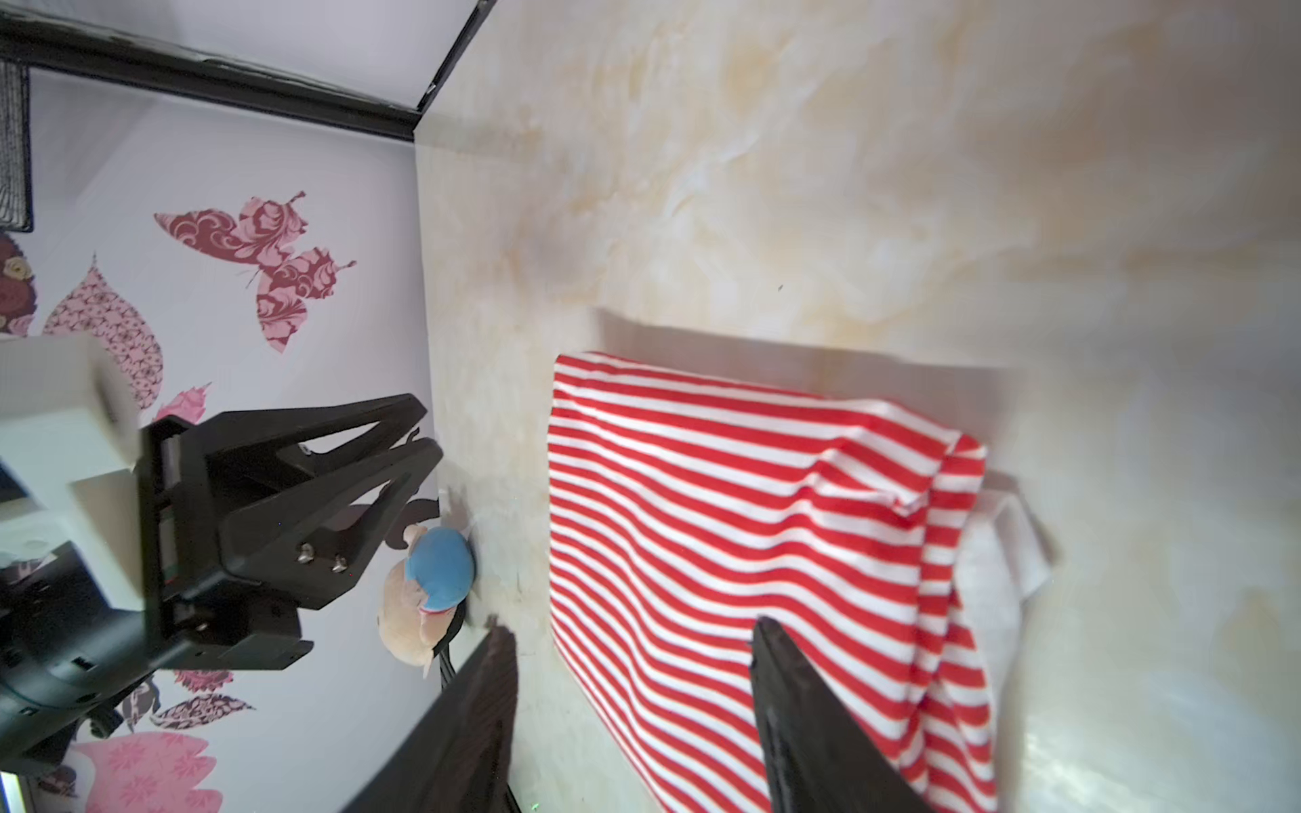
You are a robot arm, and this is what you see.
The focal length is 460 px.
Prompt: how long the plush toy in real life
I need it in cm. Round it. Say it as you would aloud.
Response: sixteen centimetres

Prompt: Between the striped cloth near <738, 501> and the plush toy near <427, 582>, what's the distance? I need it in cm. Round it. Say it as you would aloud.
Response: forty-four centimetres

